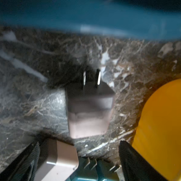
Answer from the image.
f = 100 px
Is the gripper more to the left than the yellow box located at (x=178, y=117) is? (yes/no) yes
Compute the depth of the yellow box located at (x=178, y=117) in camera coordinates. 9.2cm
